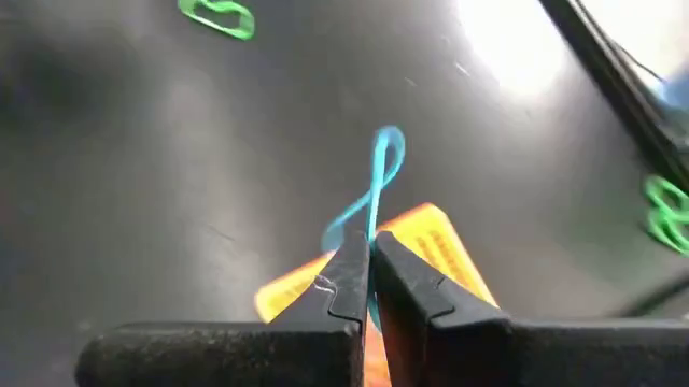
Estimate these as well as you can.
<question>What's the depth of the surface at (58,102) in this frame in cm? Roughly is fine.</question>
<answer>33 centimeters</answer>
<question>How far off is the surface at (537,227) from the surface at (661,96) in cm? Roughly is fine.</question>
<answer>24 centimeters</answer>
<question>Do you think the surface at (661,96) or the surface at (494,288) is closer to the camera?</question>
<answer>The surface at (494,288)</answer>
<question>Using depth, how far is the surface at (58,102) from the surface at (482,188) in cm? Roughly is fine.</question>
<answer>43 centimeters</answer>
<question>Under 20 centimeters from the camera, the surface at (626,237)? (yes/no)</question>
<answer>No</answer>
<question>Report the depth value at the surface at (537,227). In cm, please. Roughly is fine.</question>
<answer>35 centimeters</answer>
<question>Estimate the distance between the camera and the surface at (365,33). In cm, please. Roughly is fine.</question>
<answer>40 centimeters</answer>
<question>Please report the distance between the lens and the surface at (482,188). In cm, please. Roughly is fine.</question>
<answer>35 centimeters</answer>
